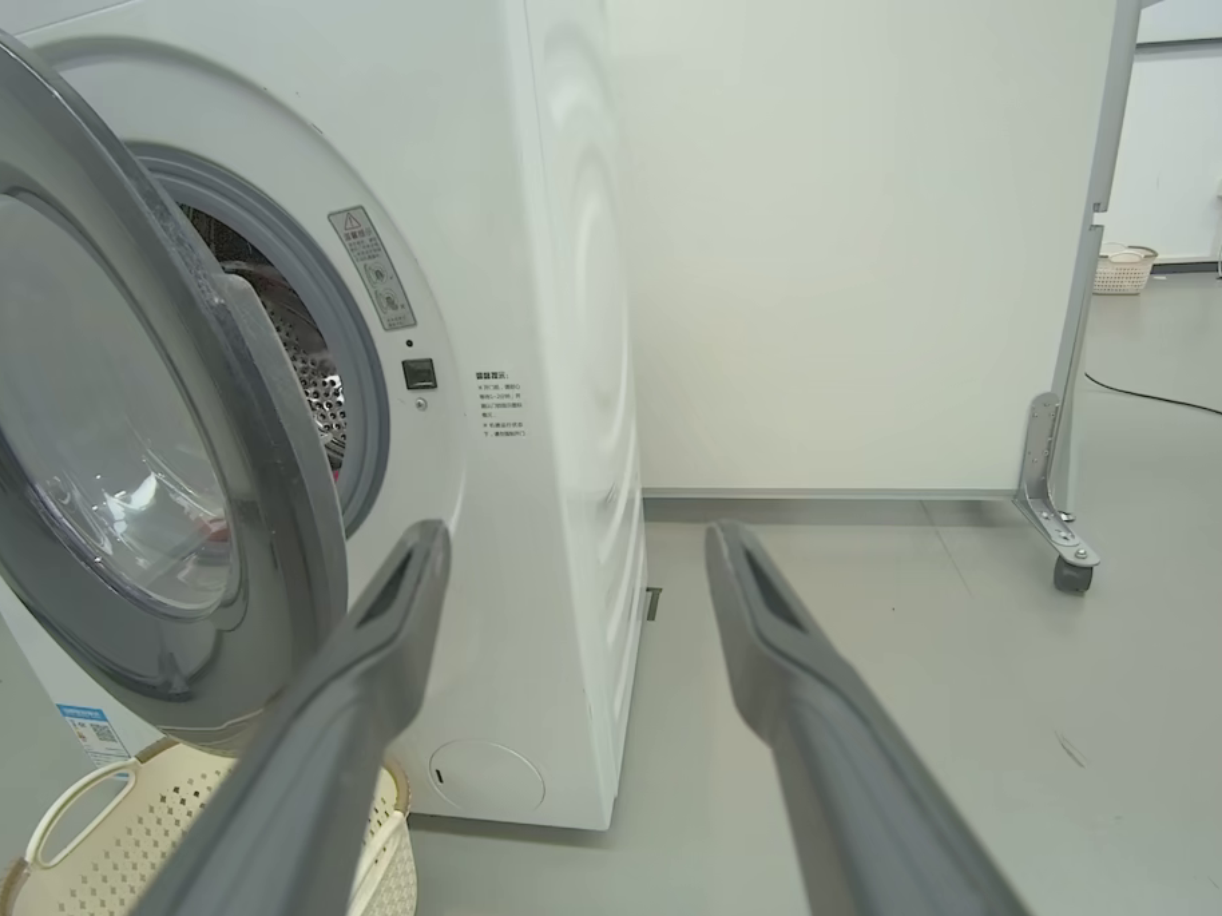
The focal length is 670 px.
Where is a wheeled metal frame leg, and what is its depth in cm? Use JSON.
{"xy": [1078, 559], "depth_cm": 84.1}
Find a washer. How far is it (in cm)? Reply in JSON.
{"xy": [371, 142], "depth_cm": 35.7}
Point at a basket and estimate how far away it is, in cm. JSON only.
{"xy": [62, 904], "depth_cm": 49.4}
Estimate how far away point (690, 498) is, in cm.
120.2
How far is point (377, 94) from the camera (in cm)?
34.4
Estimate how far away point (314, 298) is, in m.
0.421
